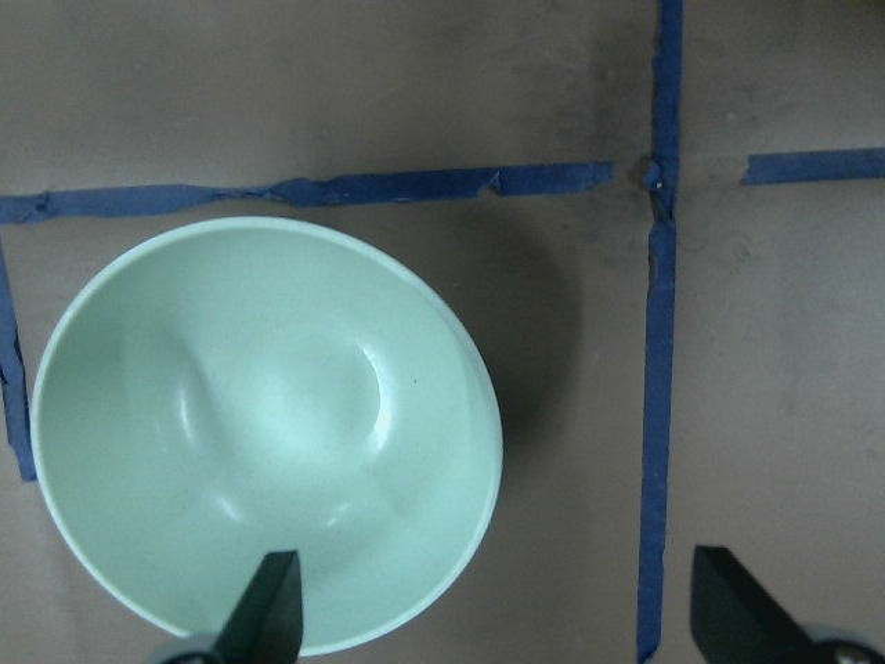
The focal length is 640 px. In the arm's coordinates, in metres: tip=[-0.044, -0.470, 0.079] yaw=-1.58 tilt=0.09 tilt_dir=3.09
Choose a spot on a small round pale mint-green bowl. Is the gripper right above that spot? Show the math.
Small round pale mint-green bowl: pixel (256, 388)
Going straight down, the gripper lands at: (487, 516)
Error right in the image: about -0.079 m
Error up in the image: about 0.026 m
Image right, in the arm's axes = (cos(yaw), sin(yaw)) = (cos(-1.58), sin(-1.58)) = (-0.009, -1.000)
Image up, in the arm's axes = (-sin(yaw), cos(yaw)) = (1.000, -0.009)
Move = error right * image right + error up * image up = -0.079 * (-0.009, -1.000) + 0.026 * (1.000, -0.009) = (0.027, 0.079) m
Goal = tip + move = (-0.044, -0.470) + (0.027, 0.079) = (-0.017, -0.391) m
Distance to move = sqrt(0.027^2 + 0.079^2) = 0.083 m
Lined up (within 0.02 m)? 0.083 >= 0.02, so no
